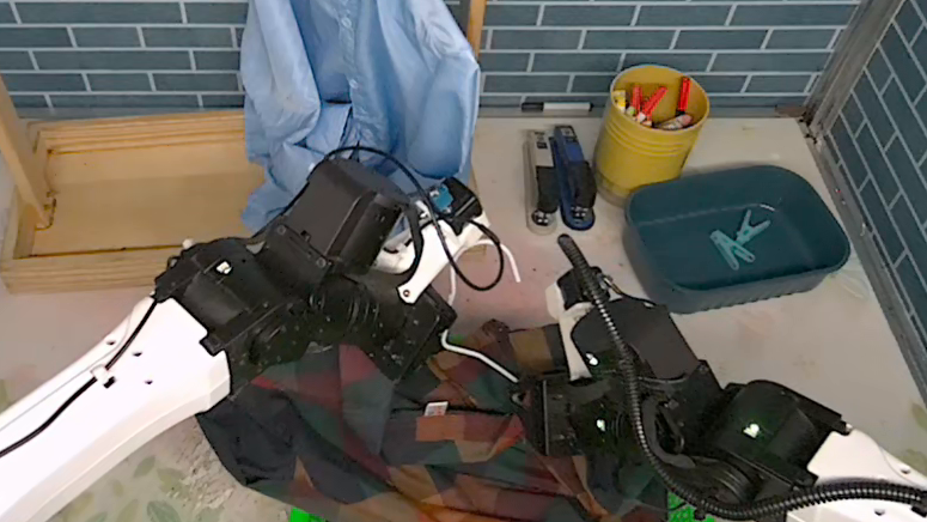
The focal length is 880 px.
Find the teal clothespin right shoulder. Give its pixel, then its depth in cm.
(735, 250), 107.7 cm
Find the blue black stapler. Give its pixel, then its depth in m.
(575, 176), 1.109 m
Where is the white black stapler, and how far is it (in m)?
(547, 192), 1.080 m
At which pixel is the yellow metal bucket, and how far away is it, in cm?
(652, 116), 109.0 cm
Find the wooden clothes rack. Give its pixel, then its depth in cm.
(97, 199), 113.6 cm
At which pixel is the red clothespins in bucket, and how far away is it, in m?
(634, 99), 1.071 m
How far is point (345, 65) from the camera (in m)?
0.952
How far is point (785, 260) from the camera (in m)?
1.077
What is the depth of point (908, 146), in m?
1.086
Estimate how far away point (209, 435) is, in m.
0.748
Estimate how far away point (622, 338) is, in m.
0.580
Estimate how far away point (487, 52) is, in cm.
119.0
